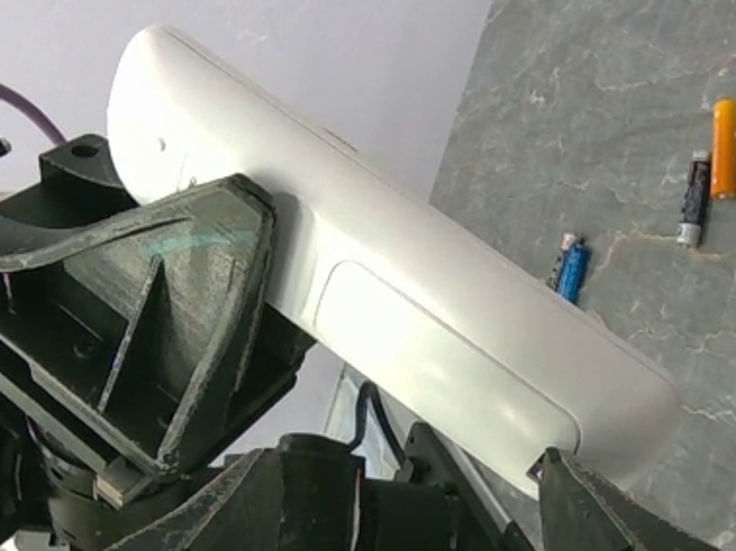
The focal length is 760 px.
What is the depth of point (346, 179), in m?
0.150
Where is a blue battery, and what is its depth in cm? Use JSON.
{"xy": [579, 255], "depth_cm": 41.5}
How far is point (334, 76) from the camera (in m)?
0.641
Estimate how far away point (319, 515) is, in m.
0.417
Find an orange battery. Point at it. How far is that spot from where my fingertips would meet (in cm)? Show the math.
Where the fingertips would meet: at (406, 464), depth ≈ 14.9 cm
Orange battery: at (725, 148), depth ≈ 32.2 cm
Ahead = object depth − fingertip depth = 32.2 − 14.9 = 17.3 cm
Right of the fingertips ≈ 13.3 cm
Down from the fingertips ≈ -11.4 cm
Distance = √(ahead² + right² + down²) = √(17.3² + 13.3² + (-11.4)²) = 24.6 cm
